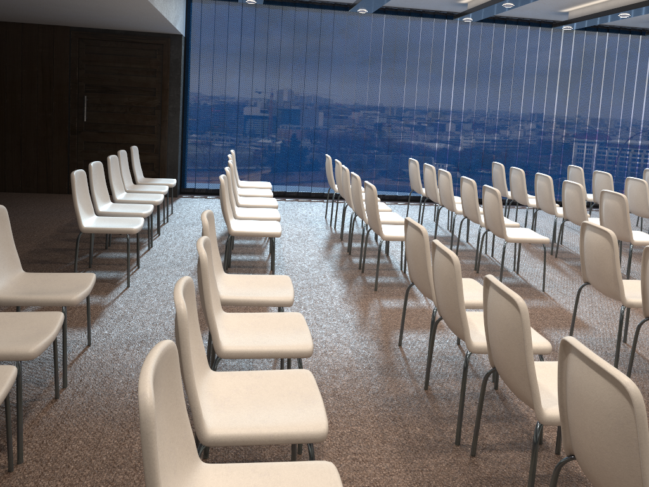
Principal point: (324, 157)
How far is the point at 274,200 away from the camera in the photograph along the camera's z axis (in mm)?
6133

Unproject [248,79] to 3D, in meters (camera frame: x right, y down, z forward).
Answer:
(-1.19, -1.22, 8.70)

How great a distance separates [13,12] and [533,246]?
700 cm

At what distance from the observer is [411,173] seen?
7.43m

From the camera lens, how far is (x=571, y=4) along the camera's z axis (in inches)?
308

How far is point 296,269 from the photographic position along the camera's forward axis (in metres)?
5.22

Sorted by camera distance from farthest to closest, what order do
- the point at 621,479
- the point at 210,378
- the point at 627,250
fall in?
1. the point at 627,250
2. the point at 210,378
3. the point at 621,479

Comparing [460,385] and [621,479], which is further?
[460,385]

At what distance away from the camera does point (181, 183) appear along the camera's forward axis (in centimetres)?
882

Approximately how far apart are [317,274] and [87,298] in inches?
87.2

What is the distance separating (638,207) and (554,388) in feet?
16.8

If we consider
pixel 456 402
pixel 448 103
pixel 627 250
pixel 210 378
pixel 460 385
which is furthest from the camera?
pixel 448 103

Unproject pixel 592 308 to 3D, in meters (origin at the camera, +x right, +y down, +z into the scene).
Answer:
(2.22, 1.25, 4.61)

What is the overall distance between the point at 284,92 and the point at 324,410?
7096 millimetres

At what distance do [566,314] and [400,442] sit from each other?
242 centimetres

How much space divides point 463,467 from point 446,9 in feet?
24.6

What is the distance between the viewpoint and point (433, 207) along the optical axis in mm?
8996

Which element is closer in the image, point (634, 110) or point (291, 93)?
point (291, 93)

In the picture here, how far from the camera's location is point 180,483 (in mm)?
1517

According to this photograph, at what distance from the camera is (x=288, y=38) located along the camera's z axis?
872 cm

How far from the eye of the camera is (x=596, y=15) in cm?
752

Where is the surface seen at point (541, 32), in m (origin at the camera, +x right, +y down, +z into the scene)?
(3.62, -2.08, 9.26)

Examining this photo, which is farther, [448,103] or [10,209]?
[448,103]
